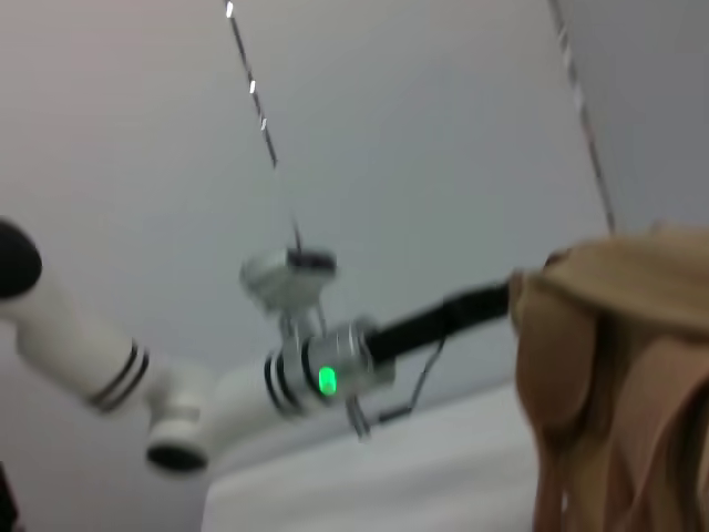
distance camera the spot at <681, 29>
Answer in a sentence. In this image, the depth of the spot at <681, 29> is roughly 71.3 centimeters.
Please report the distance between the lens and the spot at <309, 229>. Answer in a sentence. From the viewpoint of this photo, the spot at <309, 229> is 85.2 centimeters away.
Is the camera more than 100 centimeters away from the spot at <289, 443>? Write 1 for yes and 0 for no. 0
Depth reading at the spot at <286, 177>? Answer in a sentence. The camera is separated from the spot at <286, 177> by 84.2 centimeters.
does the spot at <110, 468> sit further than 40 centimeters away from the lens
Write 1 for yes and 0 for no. 1
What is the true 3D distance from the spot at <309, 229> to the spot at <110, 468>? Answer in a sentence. The segment joining the spot at <309, 229> and the spot at <110, 468> has a length of 38.6 centimeters.
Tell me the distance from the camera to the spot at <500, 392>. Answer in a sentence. As far as I can tell, the spot at <500, 392> is 84.5 centimeters from the camera.
